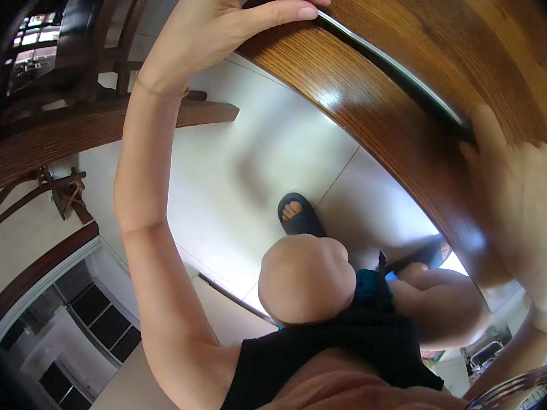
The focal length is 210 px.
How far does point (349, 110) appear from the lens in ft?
0.414

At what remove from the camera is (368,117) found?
12.4cm

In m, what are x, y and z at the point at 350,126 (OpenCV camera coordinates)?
(0.052, -0.054, 0.130)

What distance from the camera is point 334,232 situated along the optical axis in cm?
64.3

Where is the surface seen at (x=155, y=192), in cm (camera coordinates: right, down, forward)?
(-13.1, -1.3, 20.6)

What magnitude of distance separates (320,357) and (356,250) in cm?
49.4

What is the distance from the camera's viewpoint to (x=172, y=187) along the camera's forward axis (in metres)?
0.756

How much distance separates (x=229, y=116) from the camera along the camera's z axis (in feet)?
1.936

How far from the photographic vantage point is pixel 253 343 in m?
0.238

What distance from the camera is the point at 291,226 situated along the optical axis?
662 mm

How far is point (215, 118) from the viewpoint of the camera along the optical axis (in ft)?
1.960

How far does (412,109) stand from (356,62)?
0.051 metres

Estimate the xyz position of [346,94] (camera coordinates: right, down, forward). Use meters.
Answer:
(0.049, -0.076, 0.123)

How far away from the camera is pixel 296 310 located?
0.227 meters

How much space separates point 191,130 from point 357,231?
64.0 centimetres

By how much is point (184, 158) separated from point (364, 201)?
2.034 ft

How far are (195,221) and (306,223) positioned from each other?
1.427 ft
